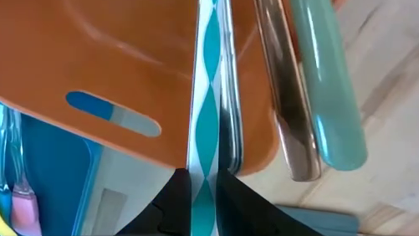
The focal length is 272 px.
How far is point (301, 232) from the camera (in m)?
0.060
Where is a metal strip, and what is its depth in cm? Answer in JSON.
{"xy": [230, 106], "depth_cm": 10.3}
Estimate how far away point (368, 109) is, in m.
0.185
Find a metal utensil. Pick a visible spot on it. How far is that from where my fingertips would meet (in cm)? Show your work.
Where the fingertips would meet: pixel (203, 181), depth ≈ 11.0 cm
Metal utensil: pixel (284, 90), depth ≈ 12.2 cm
Forward = object depth − fingertip depth = 12.2 − 11.0 = 1.2 cm
Right of the fingertips ≈ 3.8 cm
Down from the fingertips ≈ -3.8 cm
Straight-line distance = √(forward² + right² + down²) = √(1.2² + 3.8² + (-3.8)²) = 5.5 cm
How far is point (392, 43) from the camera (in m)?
0.161
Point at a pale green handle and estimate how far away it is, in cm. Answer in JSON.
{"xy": [326, 90], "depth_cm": 11.2}
